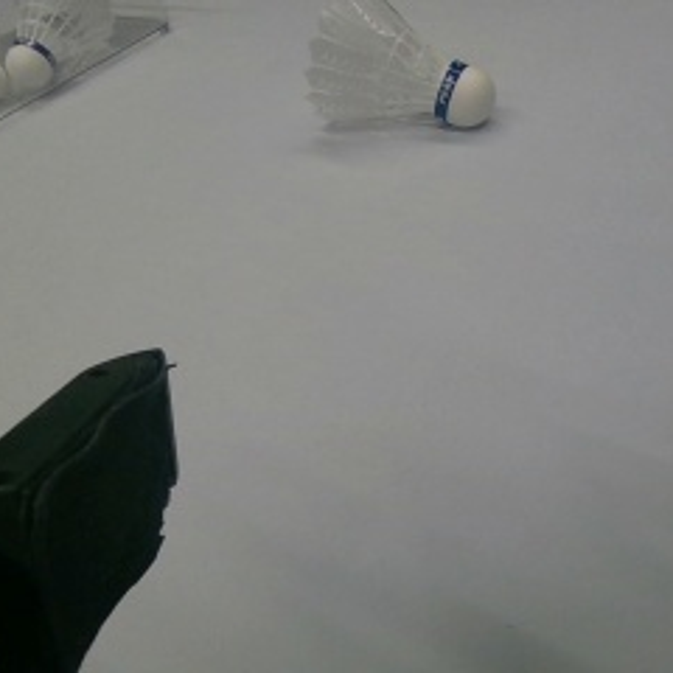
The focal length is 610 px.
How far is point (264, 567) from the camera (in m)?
0.148
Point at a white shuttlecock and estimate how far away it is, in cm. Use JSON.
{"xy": [379, 77], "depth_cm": 27.2}
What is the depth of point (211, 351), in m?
0.204
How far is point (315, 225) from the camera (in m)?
0.246
